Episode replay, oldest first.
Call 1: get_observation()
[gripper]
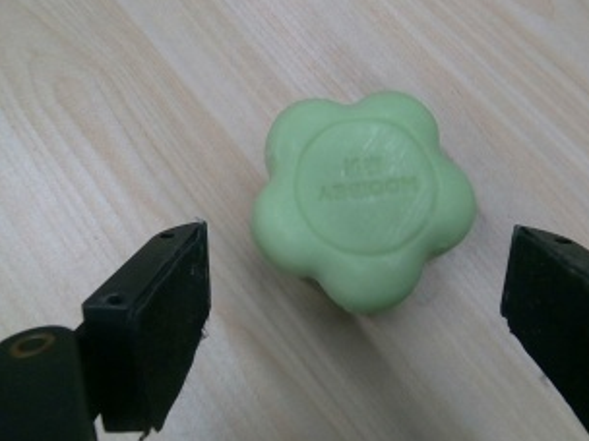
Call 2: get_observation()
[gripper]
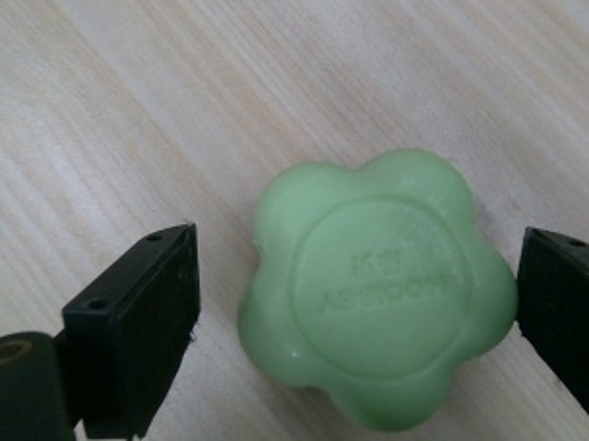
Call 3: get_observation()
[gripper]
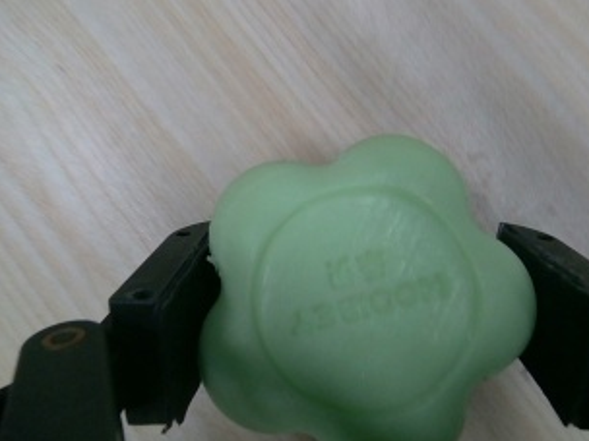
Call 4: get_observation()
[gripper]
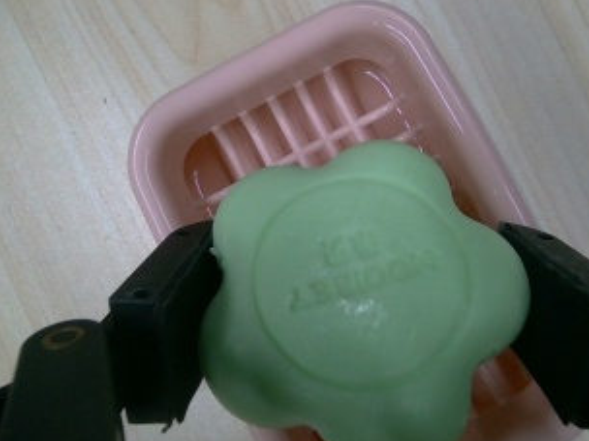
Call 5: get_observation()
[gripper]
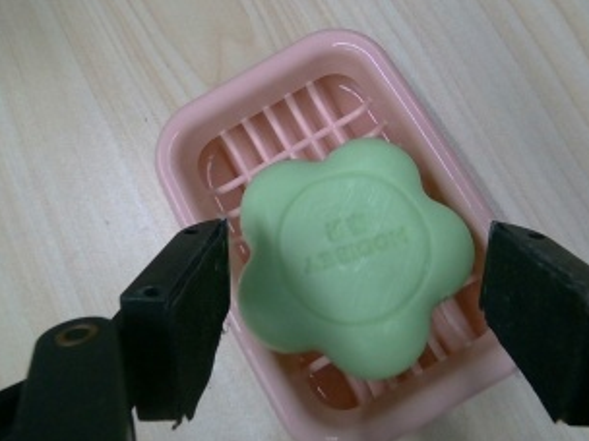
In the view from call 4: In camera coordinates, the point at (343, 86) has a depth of 10.8 cm.
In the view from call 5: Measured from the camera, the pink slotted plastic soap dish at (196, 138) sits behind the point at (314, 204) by 3.0 cm.
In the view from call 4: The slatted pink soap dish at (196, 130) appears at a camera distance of 10.5 cm.
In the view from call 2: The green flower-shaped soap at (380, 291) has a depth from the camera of 8.9 cm.
